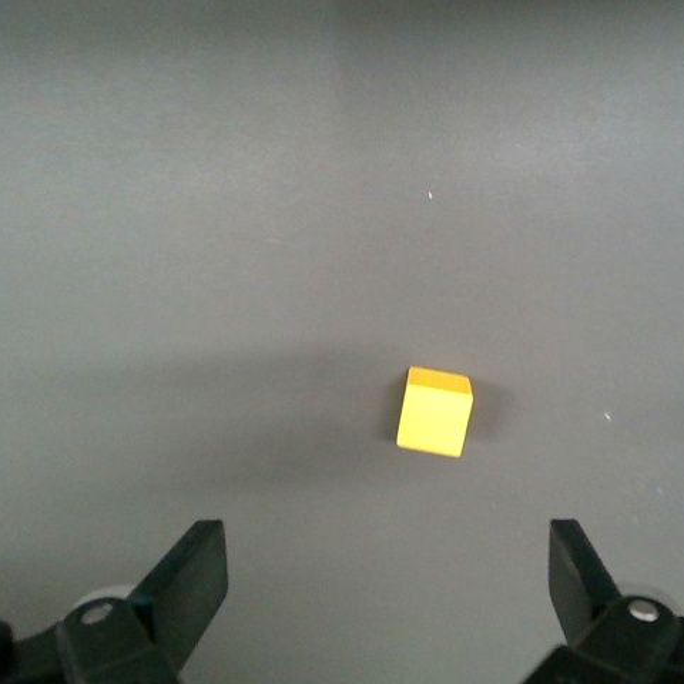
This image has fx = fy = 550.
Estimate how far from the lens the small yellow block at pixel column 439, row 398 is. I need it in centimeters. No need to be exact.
~41 cm
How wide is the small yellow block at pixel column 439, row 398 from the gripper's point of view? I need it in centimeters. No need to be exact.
~5 cm
